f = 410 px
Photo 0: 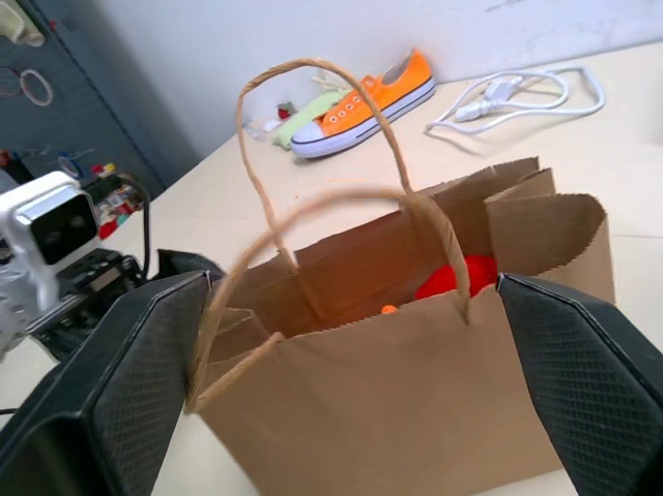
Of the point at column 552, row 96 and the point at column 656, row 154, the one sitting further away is the point at column 552, row 96.
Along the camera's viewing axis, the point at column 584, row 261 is 13.8 centimetres out.
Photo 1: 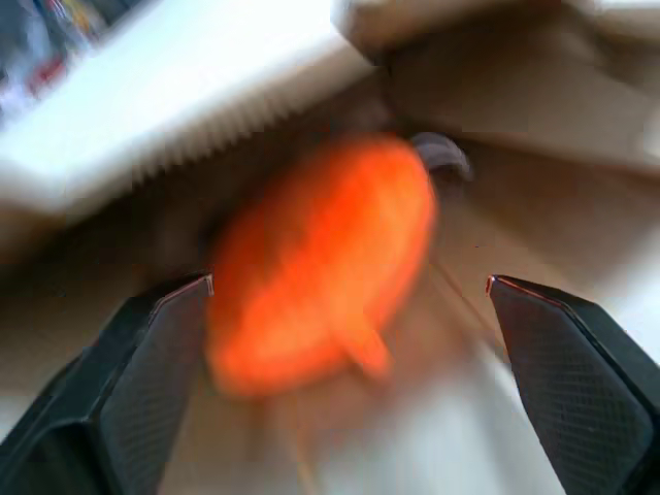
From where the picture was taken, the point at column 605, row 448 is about 6.2 centimetres away.
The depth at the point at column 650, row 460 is 5.5 centimetres.
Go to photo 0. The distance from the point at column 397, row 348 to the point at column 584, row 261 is 7.3 centimetres.
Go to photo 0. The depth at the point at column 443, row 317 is 15.1 centimetres.
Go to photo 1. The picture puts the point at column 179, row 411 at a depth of 7.9 centimetres.
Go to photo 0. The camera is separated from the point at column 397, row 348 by 15.9 centimetres.
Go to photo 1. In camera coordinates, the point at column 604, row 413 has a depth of 6.1 centimetres.
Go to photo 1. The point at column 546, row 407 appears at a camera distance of 7.7 centimetres.
